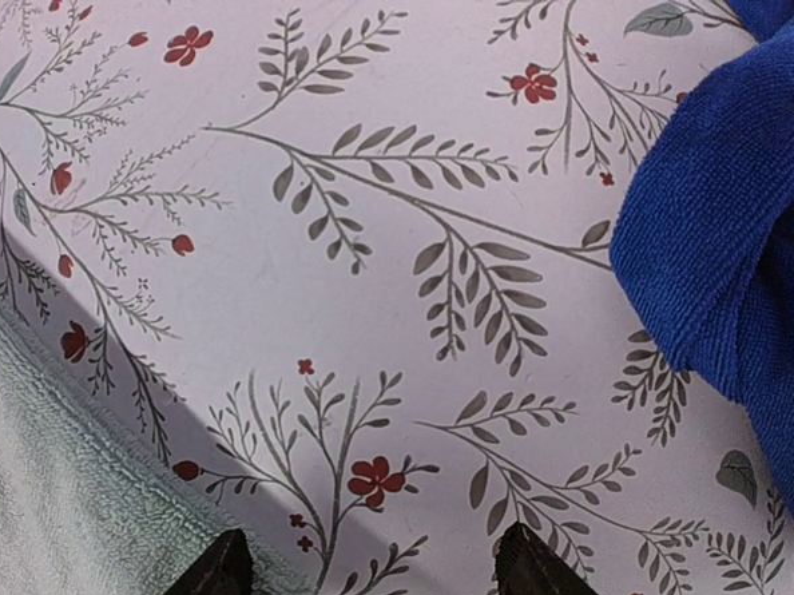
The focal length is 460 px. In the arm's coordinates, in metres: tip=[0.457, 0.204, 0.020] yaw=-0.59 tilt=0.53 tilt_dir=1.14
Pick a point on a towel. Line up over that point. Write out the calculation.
Towel: at (67, 528)
Spot straight below the gripper: (378, 531)
Offset right in the picture ≈ -0.088 m
Offset up in the picture ≈ -0.005 m
Picture right, in the arm's axes = (cos(yaw), sin(yaw)) = (cos(-0.59), sin(-0.59)) = (0.831, -0.556)
Picture up, in the arm's axes = (-sin(yaw), cos(yaw)) = (0.556, 0.831)
Move = offset right × picture right + offset up × picture up = -0.088 × (0.831, -0.556) + (-0.005) × (0.556, 0.831) = (-0.076, 0.045) m
Goal = tip + move = (0.457, 0.204) + (-0.076, 0.045) = (0.381, 0.249) m
Distance to move = √((-0.076)² + 0.045²) = 0.088 m
Lined up before the move (within 0.02 m)? 0.088 ≥ 0.02, so no
